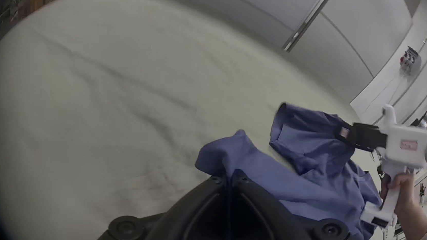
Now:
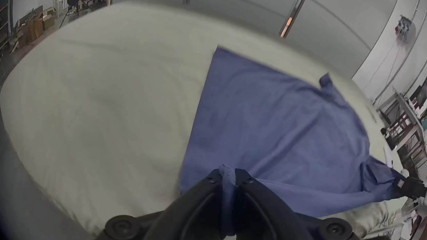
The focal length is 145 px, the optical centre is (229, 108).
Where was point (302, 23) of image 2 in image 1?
[309, 40]
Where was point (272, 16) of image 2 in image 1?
[279, 27]
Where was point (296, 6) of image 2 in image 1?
[306, 21]
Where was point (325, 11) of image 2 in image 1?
[336, 31]
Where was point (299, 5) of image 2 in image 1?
[309, 20]
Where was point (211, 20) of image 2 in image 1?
[209, 19]
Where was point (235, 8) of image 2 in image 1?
[240, 12]
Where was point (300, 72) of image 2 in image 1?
[310, 103]
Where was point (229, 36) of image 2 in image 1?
[228, 43]
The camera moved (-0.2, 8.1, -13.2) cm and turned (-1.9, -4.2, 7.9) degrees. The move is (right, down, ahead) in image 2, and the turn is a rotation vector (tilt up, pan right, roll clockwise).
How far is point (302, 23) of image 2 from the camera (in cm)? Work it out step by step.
In image 1: (309, 40)
Lens distortion: too large to triangulate
Depth by eye ≈ 117.5 cm
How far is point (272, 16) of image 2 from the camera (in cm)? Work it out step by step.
In image 1: (279, 27)
Lens distortion: too large to triangulate
Depth by eye ≈ 118.4 cm
